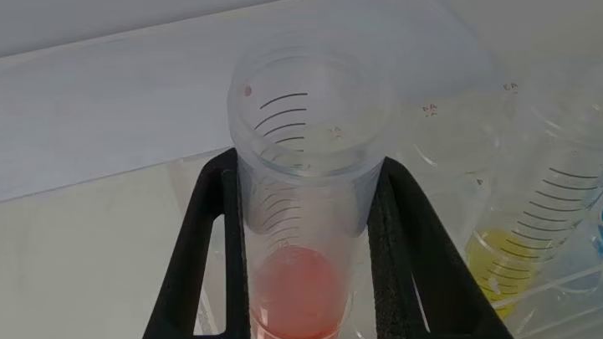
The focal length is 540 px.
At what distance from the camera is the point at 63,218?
0.811 feet

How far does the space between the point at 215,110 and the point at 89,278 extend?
113 mm

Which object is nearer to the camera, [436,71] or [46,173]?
[46,173]

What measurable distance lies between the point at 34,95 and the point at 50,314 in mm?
132

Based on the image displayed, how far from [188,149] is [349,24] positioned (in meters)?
0.139

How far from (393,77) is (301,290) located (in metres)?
0.214

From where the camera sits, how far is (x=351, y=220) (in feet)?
0.380

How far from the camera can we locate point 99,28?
0.333 metres

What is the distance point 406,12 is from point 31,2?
0.231m

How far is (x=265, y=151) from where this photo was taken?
4.01 inches

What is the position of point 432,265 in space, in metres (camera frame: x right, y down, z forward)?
(0.023, 0.017, 0.096)

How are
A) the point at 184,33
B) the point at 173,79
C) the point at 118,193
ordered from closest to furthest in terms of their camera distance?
the point at 118,193
the point at 173,79
the point at 184,33

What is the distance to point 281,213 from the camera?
111 millimetres

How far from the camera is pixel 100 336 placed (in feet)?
0.701

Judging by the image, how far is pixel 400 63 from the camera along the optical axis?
32.7 cm

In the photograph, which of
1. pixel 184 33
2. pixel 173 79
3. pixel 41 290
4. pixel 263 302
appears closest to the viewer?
pixel 263 302

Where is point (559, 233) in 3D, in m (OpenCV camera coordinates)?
(0.074, 0.019, 0.160)

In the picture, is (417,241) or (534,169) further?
(534,169)

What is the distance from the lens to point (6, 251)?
23.4 centimetres

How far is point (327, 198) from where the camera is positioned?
0.350 ft

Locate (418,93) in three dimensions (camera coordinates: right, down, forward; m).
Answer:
(0.066, -0.043, 0.314)

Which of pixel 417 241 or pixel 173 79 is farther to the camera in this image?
pixel 173 79

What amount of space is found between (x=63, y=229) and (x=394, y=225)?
7.51 inches
